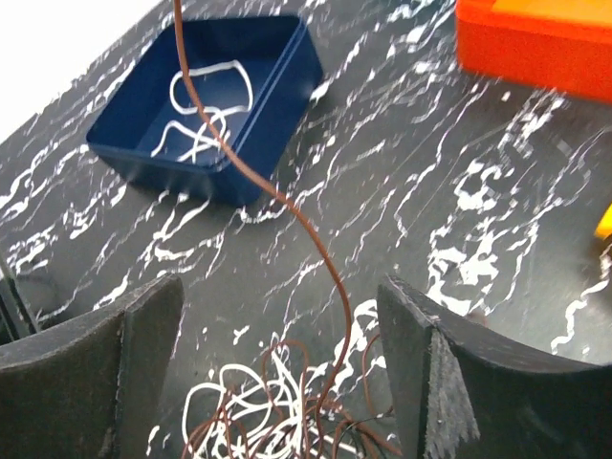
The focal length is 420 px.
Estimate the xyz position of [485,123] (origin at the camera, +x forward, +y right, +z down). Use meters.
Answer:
(0.331, 0.142, -0.084)

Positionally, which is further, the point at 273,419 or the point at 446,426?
the point at 273,419

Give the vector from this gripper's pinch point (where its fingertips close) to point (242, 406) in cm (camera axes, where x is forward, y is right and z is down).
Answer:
(13.2, -3.3, 10.2)

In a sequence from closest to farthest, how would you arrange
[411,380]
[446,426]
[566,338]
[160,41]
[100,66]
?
[446,426], [411,380], [566,338], [160,41], [100,66]

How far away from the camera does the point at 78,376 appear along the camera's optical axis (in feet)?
0.257

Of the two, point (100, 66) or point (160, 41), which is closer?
point (160, 41)

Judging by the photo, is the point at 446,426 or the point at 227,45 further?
the point at 227,45

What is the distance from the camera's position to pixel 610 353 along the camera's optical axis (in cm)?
23.0

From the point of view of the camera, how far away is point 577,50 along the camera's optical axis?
28.9 centimetres

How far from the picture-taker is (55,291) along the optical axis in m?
0.395

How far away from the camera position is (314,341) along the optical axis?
0.288 m

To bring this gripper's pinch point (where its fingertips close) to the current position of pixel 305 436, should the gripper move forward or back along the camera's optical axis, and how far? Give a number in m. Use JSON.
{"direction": "forward", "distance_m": 0.106}

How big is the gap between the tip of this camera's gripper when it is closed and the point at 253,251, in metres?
0.196

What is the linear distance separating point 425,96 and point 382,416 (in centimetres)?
26.4

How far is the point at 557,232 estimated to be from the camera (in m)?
0.272

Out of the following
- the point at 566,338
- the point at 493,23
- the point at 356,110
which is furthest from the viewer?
the point at 356,110

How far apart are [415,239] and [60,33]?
0.608 meters

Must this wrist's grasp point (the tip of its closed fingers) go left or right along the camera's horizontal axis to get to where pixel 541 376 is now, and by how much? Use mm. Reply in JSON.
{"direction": "right", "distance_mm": 40}

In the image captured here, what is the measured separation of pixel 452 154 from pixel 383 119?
7.3 centimetres

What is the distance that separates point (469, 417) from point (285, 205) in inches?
11.63

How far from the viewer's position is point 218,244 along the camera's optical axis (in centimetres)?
35.8

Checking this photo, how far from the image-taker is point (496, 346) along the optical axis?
0.262ft

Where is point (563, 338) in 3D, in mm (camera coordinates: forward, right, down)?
(241, 150, 63)

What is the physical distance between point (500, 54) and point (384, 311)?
285 millimetres

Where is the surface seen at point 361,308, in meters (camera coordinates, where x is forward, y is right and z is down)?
(0.289, 0.039, 0.055)

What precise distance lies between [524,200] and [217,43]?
363 mm

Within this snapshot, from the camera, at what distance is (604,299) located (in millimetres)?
244
